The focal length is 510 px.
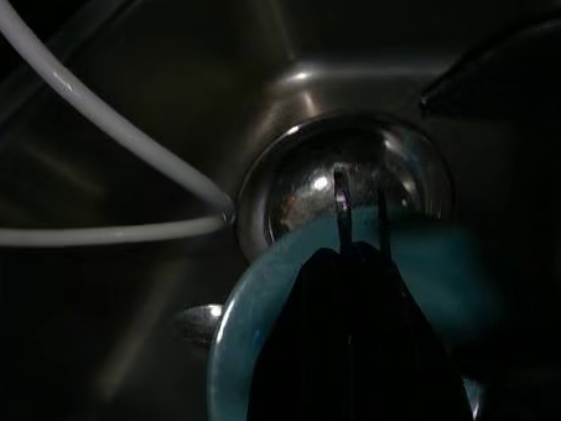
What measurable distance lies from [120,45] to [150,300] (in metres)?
0.187

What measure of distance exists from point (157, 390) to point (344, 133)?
0.740ft

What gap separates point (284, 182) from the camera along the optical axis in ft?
1.202

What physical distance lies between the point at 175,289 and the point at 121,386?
7.9 cm

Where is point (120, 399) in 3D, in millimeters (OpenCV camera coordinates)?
(-112, 132, 362)

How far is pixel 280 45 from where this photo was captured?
47.0cm

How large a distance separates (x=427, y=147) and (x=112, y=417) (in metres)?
0.286

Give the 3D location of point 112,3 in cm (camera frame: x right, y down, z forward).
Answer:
(-11.6, -14.3, 35.2)

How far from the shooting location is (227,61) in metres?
0.433

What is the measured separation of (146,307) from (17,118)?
0.534ft

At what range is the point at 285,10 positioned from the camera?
455mm

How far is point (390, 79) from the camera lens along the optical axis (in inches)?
18.53

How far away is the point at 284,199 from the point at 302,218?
0.019 m

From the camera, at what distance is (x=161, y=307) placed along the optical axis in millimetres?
394

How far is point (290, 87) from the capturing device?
48.6cm

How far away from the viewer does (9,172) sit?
305 mm

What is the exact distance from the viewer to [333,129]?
1.201 ft

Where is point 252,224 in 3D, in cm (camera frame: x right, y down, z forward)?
(-2.0, 1.0, 35.8)
